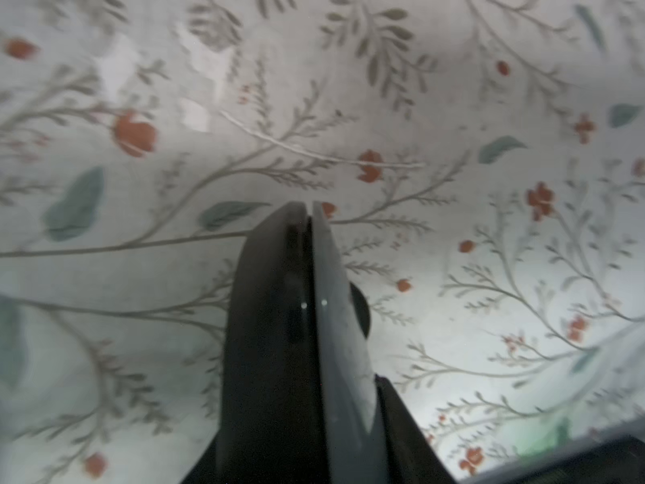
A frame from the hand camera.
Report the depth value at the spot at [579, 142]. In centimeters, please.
14.8 cm or so.
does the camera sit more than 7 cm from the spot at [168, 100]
yes
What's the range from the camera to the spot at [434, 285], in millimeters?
Close to 133 mm.
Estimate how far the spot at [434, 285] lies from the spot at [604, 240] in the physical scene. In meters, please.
~0.121 m
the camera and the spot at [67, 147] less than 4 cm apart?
no
